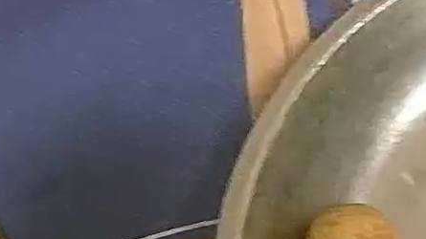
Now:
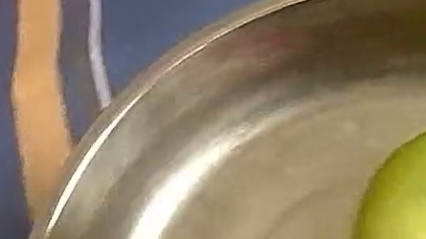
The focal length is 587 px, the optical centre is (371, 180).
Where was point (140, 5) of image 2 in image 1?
out of view
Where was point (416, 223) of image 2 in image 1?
out of view
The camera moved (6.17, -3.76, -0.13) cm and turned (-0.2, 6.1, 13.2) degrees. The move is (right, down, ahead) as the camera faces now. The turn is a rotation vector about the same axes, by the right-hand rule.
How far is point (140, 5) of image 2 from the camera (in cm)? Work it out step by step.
In image 1: out of view, so can't triangulate
Depth ≈ 25.0 cm
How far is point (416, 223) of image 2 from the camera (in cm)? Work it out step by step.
In image 1: out of view, so can't triangulate
Depth ≈ 15.0 cm
